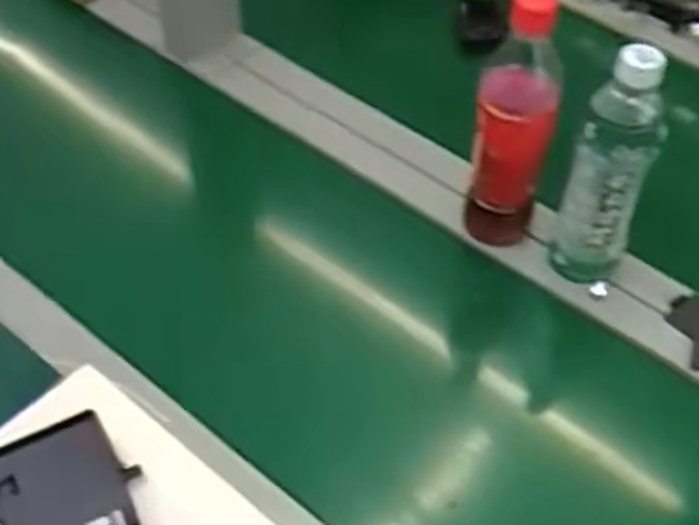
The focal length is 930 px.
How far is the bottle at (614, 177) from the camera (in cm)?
75.8
